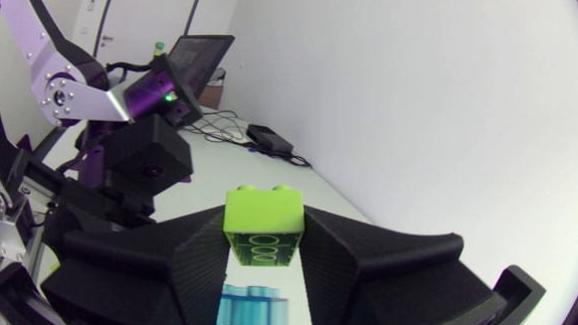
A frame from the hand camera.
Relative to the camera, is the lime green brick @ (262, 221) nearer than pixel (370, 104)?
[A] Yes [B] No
[A]
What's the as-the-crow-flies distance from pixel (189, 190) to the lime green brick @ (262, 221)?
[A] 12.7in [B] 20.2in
[B]
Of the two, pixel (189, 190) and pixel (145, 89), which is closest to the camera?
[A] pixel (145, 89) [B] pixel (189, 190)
[A]
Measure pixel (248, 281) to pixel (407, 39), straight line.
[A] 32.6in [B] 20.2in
[A]
